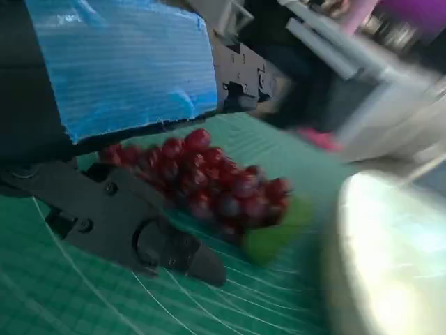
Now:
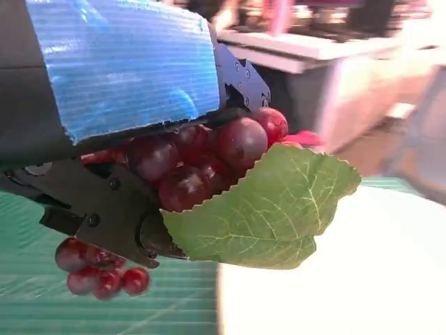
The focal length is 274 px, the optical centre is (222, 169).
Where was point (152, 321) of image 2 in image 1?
hidden
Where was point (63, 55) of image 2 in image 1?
moved
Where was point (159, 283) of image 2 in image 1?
hidden
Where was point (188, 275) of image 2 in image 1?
hidden
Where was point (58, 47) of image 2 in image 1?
moved
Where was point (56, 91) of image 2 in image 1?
on the gripper
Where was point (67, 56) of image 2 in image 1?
moved
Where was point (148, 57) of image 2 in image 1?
moved
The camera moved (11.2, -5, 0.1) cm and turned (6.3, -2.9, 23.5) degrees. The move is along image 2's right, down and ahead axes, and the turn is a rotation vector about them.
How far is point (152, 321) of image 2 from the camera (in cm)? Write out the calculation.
In image 1: hidden, so can't triangulate
Depth by eye ≈ 22.7 cm
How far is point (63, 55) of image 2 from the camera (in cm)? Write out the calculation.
In image 1: it moved, so can't triangulate
Depth by eye ≈ 5.1 cm
